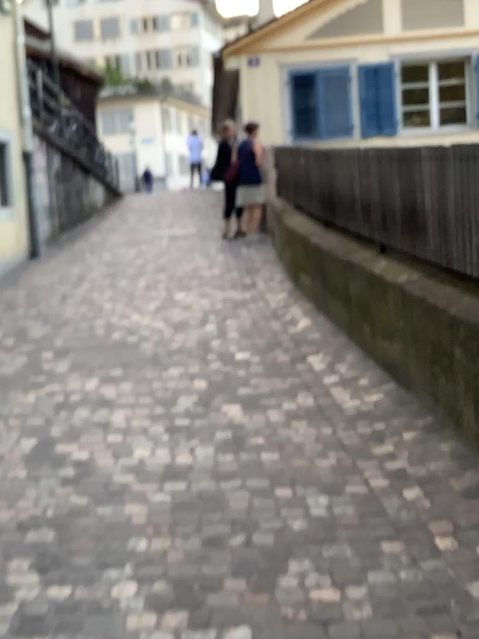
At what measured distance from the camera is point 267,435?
4185 mm

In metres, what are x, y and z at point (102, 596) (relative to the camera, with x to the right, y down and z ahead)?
(-0.42, 0.84, 2.80)

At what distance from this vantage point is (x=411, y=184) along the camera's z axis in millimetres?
4724

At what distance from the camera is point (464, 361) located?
386cm

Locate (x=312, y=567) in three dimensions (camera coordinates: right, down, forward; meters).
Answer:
(0.23, 0.79, 2.97)

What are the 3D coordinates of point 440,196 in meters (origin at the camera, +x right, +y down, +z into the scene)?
(0.96, -0.59, 4.26)

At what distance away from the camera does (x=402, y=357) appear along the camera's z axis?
483cm

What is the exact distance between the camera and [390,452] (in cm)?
392

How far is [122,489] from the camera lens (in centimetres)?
359

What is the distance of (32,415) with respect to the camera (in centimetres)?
452

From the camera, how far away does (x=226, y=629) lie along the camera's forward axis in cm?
262

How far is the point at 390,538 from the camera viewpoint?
10.4 feet
